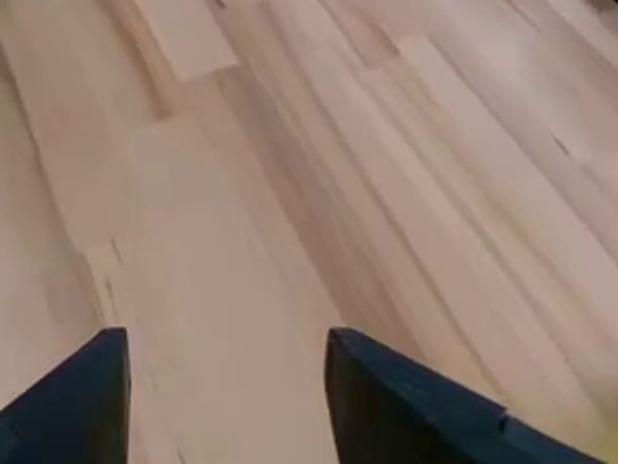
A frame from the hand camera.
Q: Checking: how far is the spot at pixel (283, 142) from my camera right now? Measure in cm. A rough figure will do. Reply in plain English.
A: The camera sees the spot at pixel (283, 142) at a depth of 40cm.
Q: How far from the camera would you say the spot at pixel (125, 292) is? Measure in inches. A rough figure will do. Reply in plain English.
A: Along the camera's viewing axis, the spot at pixel (125, 292) is 13in out.
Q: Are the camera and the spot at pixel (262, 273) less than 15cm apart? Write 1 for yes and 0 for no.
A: 0
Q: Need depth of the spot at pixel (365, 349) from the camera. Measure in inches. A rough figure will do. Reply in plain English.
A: The z-distance from the camera to the spot at pixel (365, 349) is 4in.
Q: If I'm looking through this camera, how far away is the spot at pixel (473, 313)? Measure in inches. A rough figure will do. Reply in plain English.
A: Seen from the camera, the spot at pixel (473, 313) lies at a depth of 14in.
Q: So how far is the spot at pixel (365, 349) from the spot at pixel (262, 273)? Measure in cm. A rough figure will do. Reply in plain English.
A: Measured point to point, the spot at pixel (365, 349) and the spot at pixel (262, 273) are 25cm apart.
